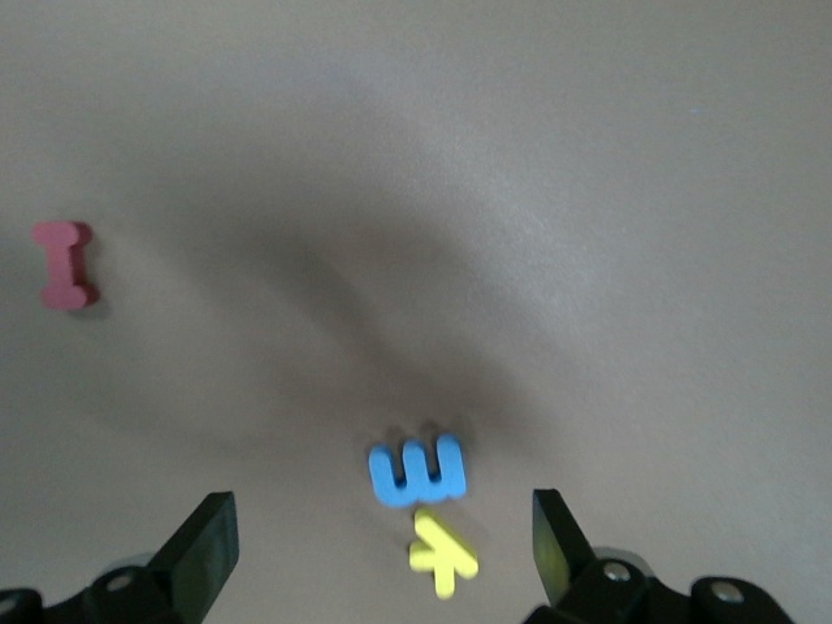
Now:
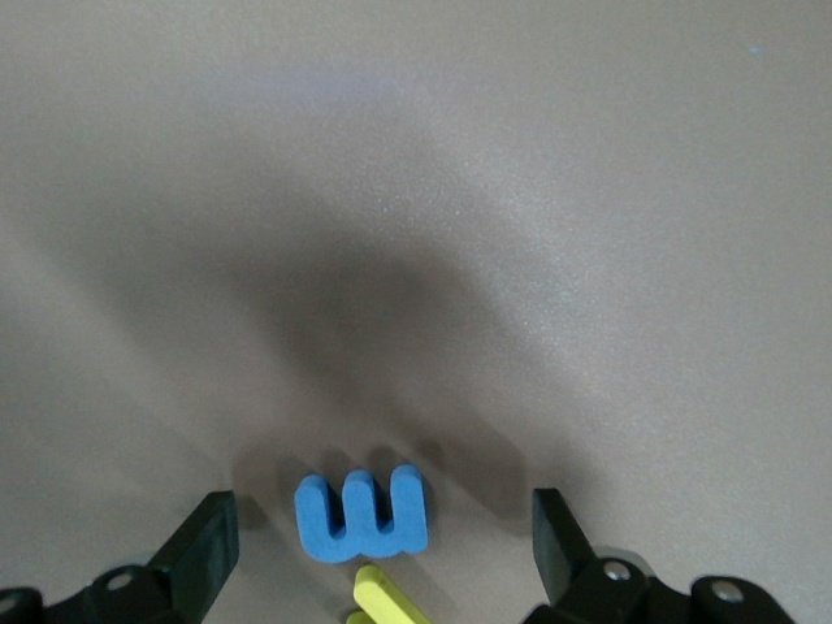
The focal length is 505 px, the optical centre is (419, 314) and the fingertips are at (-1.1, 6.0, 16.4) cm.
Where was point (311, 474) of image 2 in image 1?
[378, 445]
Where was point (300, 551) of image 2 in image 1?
[374, 500]
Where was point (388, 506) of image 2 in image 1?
[436, 463]
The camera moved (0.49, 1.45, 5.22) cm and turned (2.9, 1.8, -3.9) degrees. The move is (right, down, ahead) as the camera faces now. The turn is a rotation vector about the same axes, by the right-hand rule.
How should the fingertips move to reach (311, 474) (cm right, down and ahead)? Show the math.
Match in image 1: (378, 445)
Lens distortion: small
Corrected for the turn = (378, 445) rotated by (-2.9, -1.8, 3.9) degrees = (351, 469)
Shift in x = 351 - 311 = 40 px
Pixels from centre = 351 - 419 = -68 px
Depth = (focal length · move right - pixels from centre · move ahead) / shift = (505 · 0.49 - (-68) · 5.22) / 40 = (247.45 - (-354.96)) / 40 = 602.41 / 40 = 15.1 cm
Right of the camera = (x - centre x) · depth / focal length = (311 - 419) · 15.1 / 505 = -3.2 cm
Down from the camera = (y - centre y) · depth / focal length = (474 - 314) · 15.1 / 505 = 4.8 cm
Offset = (right, down, depth) - fingertips = (-3.2, 4.8, 15.1) - (-1.1, 6.0, 16.4) = (-2.1, -1.2, -1.3) cm
Between the fingers? maybe
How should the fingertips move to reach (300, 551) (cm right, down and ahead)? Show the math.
Match in image 1: (374, 500)
Lens distortion: small
Corrected for the turn = (374, 500) rotated by (-2.9, -1.8, 3.9) degrees = (343, 526)
Shift in x = 343 - 300 = 43 px
Pixels from centre = 343 - 419 = -76 px
Depth = (focal length · move right - pixels from centre · move ahead) / shift = (505 · 0.49 - (-76) · 5.22) / 43 = (247.45 - (-396.72)) / 43 = 644.17 / 43 = 15.0 cm
Right of the camera = (x - centre x) · depth / focal length = (300 - 419) · 15.0 / 505 = -3.5 cm
Down from the camera = (y - centre y) · depth / focal length = (551 - 314) · 15.0 / 505 = 7.0 cm
Offset = (right, down, depth) - fingertips = (-3.5, 7.0, 15.0) - (-1.1, 6.0, 16.4) = (-2.4, 1.0, -1.4) cm
Between the fingers? maybe
